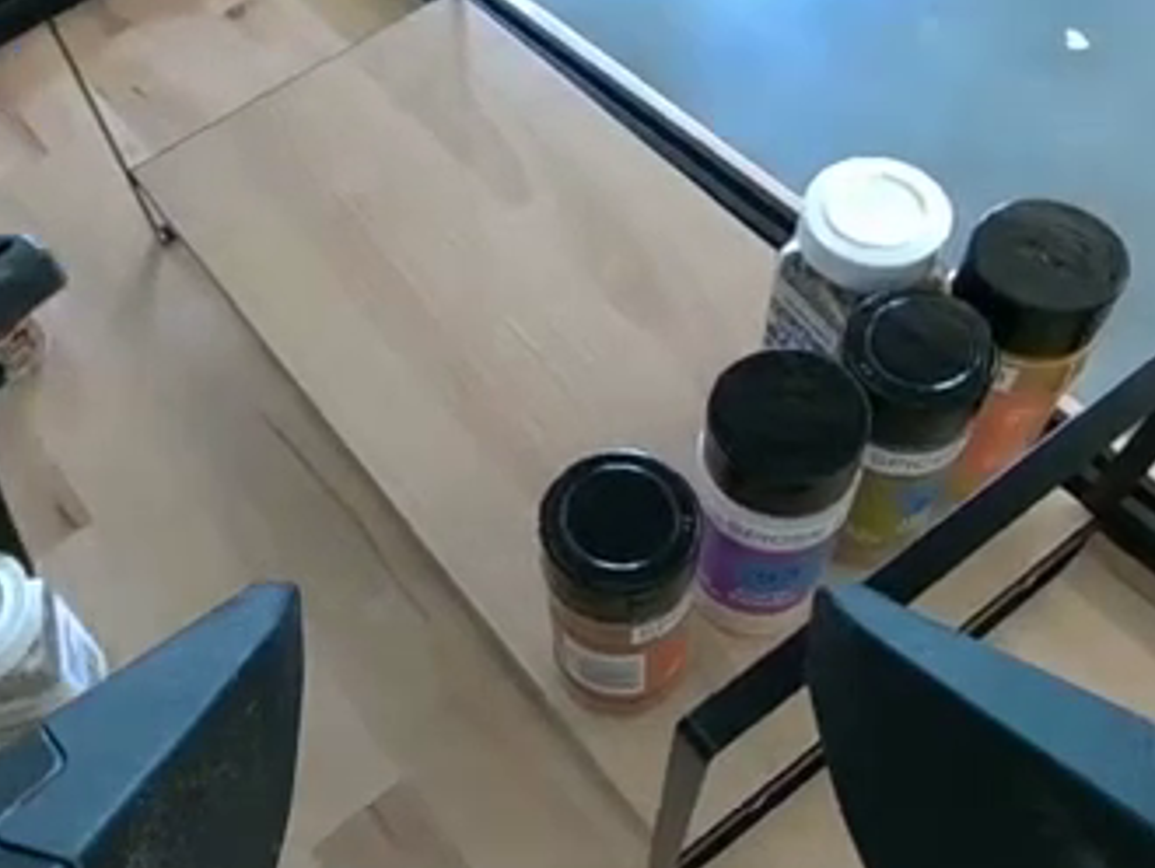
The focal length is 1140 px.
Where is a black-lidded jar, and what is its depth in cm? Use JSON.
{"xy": [789, 414], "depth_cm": 31.5}
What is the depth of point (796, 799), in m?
0.41
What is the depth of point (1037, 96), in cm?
163.0
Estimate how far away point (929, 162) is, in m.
1.59
